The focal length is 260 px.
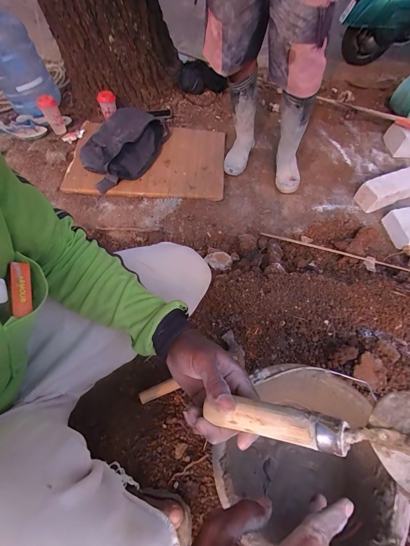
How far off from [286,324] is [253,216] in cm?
56.8

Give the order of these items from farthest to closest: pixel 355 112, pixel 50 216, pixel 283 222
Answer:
pixel 355 112 → pixel 283 222 → pixel 50 216

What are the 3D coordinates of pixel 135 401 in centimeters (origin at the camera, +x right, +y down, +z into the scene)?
(-15.2, 28.2, 57.9)

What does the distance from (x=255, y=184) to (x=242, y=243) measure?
361mm

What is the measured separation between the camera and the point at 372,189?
1.11m

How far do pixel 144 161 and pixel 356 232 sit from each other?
0.95m

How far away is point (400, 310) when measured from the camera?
0.79 m

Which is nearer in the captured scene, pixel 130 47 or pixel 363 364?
pixel 363 364

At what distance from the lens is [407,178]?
110.2cm

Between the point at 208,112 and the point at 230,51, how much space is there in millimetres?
728

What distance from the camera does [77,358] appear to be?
0.39 metres

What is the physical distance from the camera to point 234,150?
4.138ft

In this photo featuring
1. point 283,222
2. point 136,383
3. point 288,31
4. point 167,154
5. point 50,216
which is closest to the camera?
point 50,216

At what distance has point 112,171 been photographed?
3.641 ft

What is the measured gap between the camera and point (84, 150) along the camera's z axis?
119.0 cm

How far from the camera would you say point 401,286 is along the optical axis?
858 mm

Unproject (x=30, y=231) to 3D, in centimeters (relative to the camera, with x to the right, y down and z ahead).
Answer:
(-19.1, -4.5, 28.9)

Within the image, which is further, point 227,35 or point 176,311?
point 227,35

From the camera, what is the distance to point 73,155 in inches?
49.70

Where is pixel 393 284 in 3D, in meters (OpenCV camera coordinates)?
(0.616, 0.039, 0.864)

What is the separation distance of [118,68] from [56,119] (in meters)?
0.41

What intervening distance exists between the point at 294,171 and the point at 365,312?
2.174 feet

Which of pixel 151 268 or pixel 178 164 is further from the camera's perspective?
pixel 178 164
